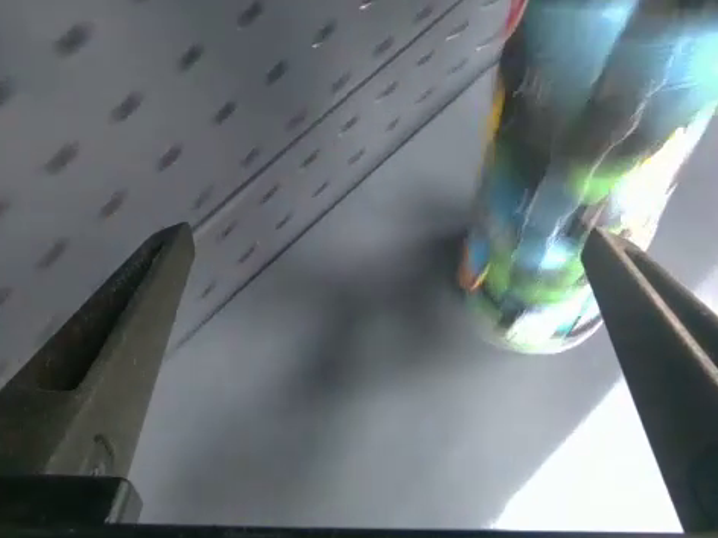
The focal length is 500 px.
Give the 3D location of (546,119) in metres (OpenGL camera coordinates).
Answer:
(0.047, 0.037, -0.125)

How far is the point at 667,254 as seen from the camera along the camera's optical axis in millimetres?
232

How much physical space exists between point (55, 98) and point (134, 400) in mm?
96

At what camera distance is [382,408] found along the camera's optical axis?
8.69 inches

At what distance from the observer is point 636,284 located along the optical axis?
0.333ft

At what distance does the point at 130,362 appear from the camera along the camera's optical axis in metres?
0.089

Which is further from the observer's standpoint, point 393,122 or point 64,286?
point 393,122

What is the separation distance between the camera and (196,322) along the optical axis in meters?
0.246

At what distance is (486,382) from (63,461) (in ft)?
0.594

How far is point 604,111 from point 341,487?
6.73 inches

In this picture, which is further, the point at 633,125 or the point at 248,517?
the point at 248,517

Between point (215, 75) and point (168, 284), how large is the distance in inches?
3.65

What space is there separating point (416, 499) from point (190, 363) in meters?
0.123

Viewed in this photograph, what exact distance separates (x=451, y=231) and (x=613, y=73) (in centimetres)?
14.8

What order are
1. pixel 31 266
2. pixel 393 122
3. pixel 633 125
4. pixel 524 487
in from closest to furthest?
pixel 633 125, pixel 31 266, pixel 524 487, pixel 393 122

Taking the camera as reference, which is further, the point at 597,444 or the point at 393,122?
the point at 393,122

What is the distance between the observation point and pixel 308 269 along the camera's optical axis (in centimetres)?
25.6

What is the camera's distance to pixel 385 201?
0.265 metres

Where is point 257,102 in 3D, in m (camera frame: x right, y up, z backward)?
(-0.038, 0.063, -0.188)

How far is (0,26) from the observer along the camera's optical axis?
0.119 m

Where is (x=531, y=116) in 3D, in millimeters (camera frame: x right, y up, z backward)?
(44, 39, -128)

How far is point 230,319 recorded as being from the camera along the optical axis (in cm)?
25.0

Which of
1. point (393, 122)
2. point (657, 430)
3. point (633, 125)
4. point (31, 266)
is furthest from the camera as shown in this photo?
point (393, 122)
